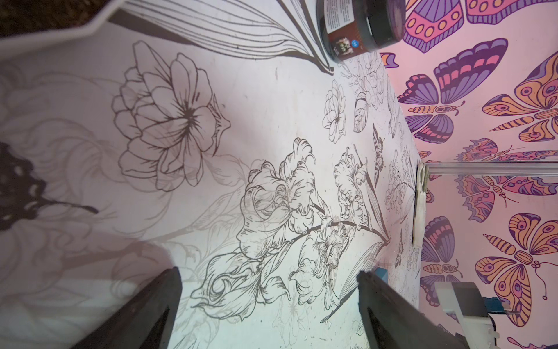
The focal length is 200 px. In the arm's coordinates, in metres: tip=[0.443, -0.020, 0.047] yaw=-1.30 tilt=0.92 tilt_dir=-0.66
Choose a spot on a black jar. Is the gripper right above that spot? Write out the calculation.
Black jar: at (363, 26)
Spot straight below the gripper: (232, 260)
Offset right in the picture ≈ 0.103 m
Offset up in the picture ≈ 0.168 m
Picture right, in the arm's axes = (cos(yaw), sin(yaw)) = (cos(-1.30), sin(-1.30)) = (0.267, -0.964)
Picture up, in the arm's axes = (-sin(yaw), cos(yaw)) = (0.964, 0.267)
Move = offset right * picture right + offset up * picture up = 0.103 * (0.267, -0.964) + 0.168 * (0.964, 0.267) = (0.189, -0.054) m
Goal = tip + move = (0.443, -0.020) + (0.189, -0.054) = (0.632, -0.074) m
Length of the move = sqrt(0.189^2 + (-0.054)^2) = 0.197 m
Lined up (within 0.02 m)? 0.197 >= 0.02, so no
